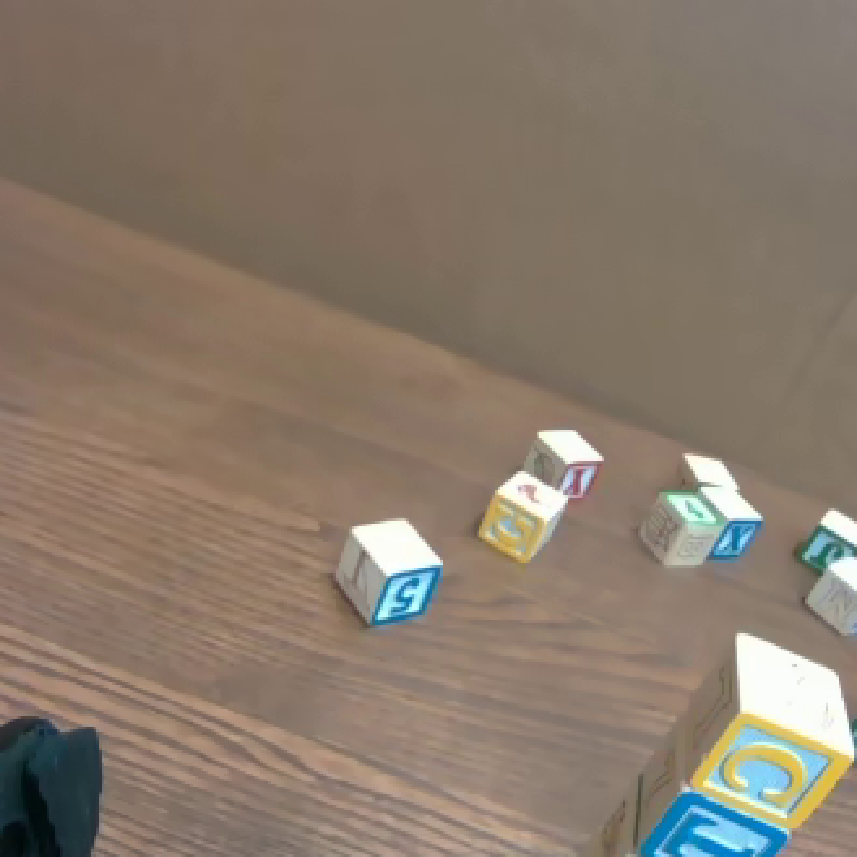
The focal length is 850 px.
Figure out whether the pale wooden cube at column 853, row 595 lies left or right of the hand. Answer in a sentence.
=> Compared with the jaws, the pale wooden cube at column 853, row 595 is off to the right.
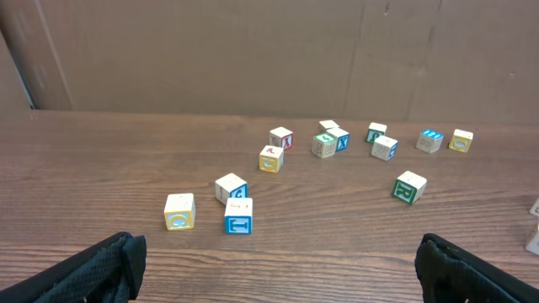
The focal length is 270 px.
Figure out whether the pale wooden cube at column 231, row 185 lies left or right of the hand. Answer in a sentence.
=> Compared with the jaws, the pale wooden cube at column 231, row 185 is off to the left.
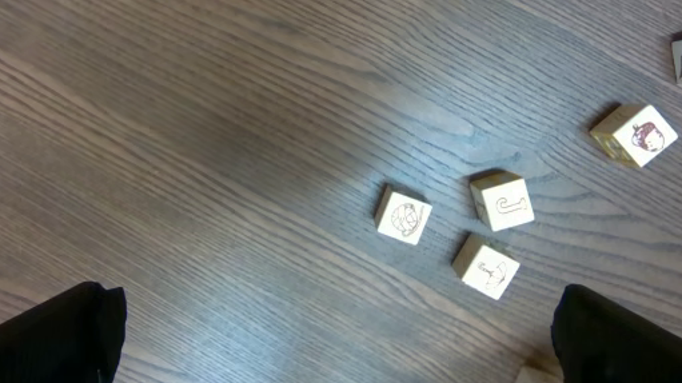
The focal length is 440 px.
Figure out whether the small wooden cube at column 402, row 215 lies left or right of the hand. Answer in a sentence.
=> Compared with the jaws, the small wooden cube at column 402, row 215 is off to the right.
